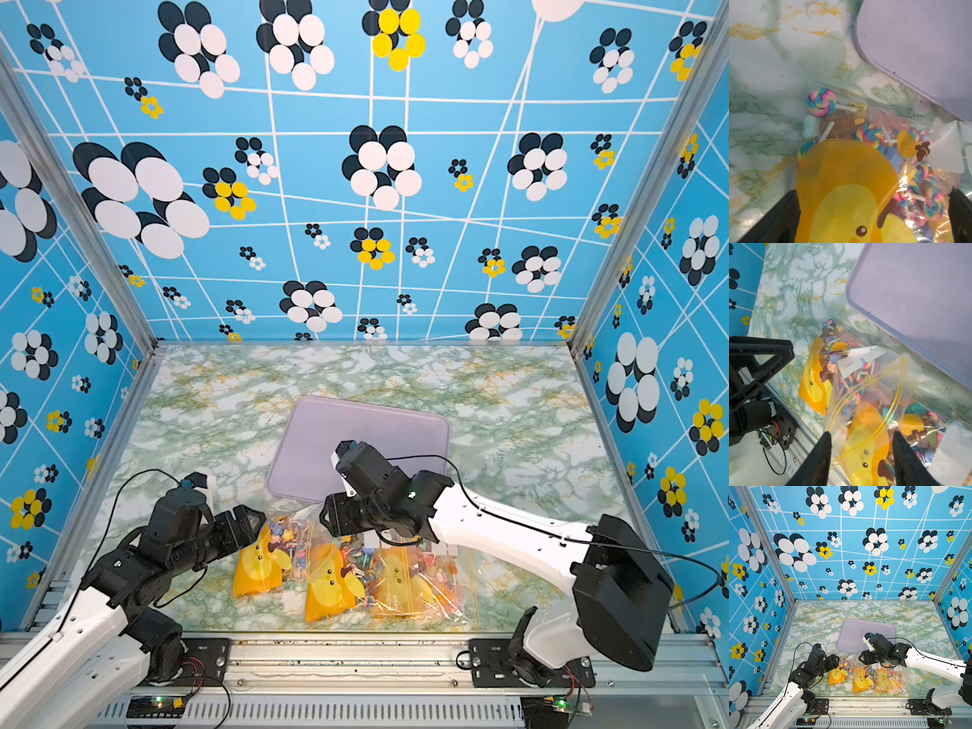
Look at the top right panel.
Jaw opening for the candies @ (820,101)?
2.6 cm.

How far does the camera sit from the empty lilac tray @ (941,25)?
26.1 cm.

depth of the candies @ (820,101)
15.9 cm.

